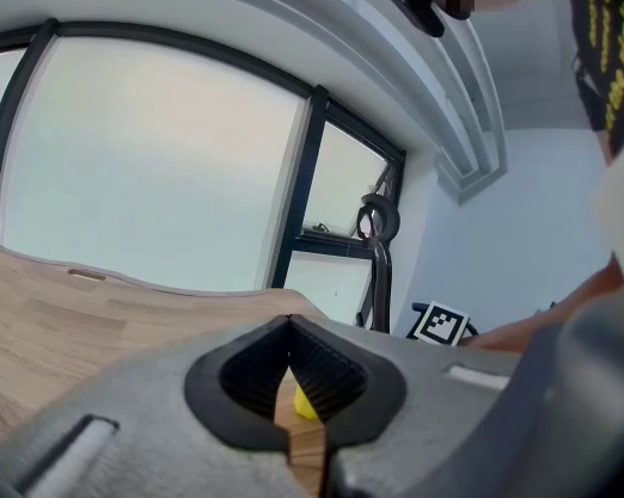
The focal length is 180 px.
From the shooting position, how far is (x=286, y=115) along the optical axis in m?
0.832

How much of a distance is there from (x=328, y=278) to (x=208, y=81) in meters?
1.353

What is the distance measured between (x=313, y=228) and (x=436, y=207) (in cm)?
106.7

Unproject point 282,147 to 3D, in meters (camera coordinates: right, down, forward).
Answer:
(-0.150, -0.549, 0.873)

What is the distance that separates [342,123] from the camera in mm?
967

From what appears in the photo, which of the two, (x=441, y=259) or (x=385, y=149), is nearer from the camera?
(x=385, y=149)

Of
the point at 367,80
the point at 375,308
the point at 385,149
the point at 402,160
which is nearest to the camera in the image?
the point at 375,308

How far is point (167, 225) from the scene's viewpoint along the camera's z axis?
656 mm

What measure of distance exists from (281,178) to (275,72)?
1.911ft

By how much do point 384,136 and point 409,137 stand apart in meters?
0.185

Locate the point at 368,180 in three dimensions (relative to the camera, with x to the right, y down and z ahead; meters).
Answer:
(0.472, -0.547, 1.393)

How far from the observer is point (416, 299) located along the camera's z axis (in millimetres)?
1438

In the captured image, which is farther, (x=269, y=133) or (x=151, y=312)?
(x=269, y=133)

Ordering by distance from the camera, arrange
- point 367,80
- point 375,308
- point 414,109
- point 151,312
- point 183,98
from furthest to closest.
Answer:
point 414,109 > point 367,80 > point 183,98 > point 375,308 > point 151,312

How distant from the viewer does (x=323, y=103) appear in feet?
2.720

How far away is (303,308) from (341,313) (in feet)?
3.200

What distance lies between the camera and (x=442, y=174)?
1.368 meters

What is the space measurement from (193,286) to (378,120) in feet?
4.890

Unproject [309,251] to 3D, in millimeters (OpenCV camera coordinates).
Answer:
(-17, 14, 1045)

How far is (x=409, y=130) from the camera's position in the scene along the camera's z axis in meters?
1.025

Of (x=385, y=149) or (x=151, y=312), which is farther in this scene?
(x=385, y=149)

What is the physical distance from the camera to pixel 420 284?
140.9cm

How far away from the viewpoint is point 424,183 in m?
1.226
